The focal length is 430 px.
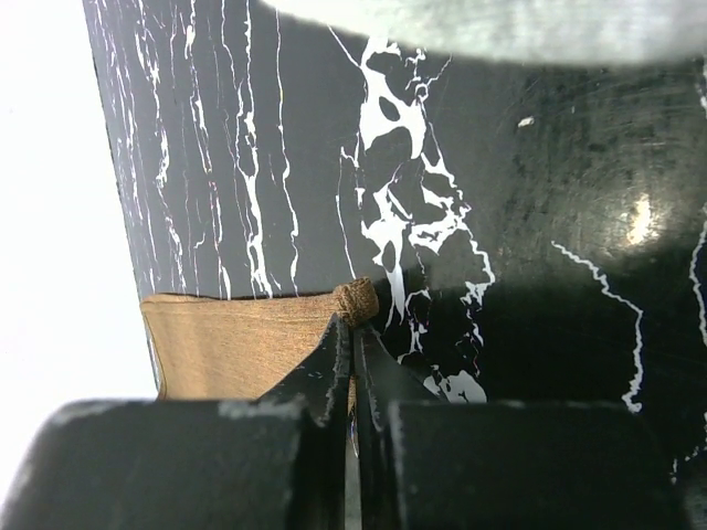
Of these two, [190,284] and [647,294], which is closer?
[647,294]

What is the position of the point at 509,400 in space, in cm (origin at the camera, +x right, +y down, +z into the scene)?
(3.7, 3.2, 10.6)

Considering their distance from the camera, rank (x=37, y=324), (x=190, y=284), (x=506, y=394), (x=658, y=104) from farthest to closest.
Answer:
(x=37, y=324) > (x=190, y=284) > (x=506, y=394) > (x=658, y=104)

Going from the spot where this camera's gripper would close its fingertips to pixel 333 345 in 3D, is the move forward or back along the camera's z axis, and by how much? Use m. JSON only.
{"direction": "back", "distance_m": 0.036}

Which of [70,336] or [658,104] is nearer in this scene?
[658,104]

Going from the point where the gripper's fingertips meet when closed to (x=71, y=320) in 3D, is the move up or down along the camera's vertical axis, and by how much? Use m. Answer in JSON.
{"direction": "down", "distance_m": 0.048}

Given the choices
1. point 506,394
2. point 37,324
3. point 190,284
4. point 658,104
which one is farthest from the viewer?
point 37,324

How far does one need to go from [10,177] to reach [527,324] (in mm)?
599

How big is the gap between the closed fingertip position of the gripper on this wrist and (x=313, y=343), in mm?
38

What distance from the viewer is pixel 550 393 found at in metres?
0.096

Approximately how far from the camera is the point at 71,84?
1.643ft

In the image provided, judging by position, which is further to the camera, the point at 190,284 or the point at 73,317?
the point at 73,317

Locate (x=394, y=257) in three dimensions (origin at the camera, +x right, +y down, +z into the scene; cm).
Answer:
(1.1, -0.4, 13.0)

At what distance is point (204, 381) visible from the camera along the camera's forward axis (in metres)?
0.348

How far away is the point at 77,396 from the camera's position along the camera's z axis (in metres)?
0.596

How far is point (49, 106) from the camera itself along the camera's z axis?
49.4cm

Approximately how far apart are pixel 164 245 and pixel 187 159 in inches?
5.07

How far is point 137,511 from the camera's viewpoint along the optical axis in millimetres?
30

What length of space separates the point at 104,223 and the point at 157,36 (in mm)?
362

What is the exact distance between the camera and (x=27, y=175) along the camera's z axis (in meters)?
0.498

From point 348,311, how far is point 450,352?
3.6 centimetres

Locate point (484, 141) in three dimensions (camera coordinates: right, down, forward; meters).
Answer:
(0.028, -0.029, 0.097)

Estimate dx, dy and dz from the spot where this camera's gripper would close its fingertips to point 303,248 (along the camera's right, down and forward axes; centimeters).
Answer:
(-2.0, -2.8, 2.6)

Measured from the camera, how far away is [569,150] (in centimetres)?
8.2

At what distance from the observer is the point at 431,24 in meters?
0.102

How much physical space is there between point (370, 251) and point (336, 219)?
0.066 feet

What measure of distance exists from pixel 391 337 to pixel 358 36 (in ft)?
0.297
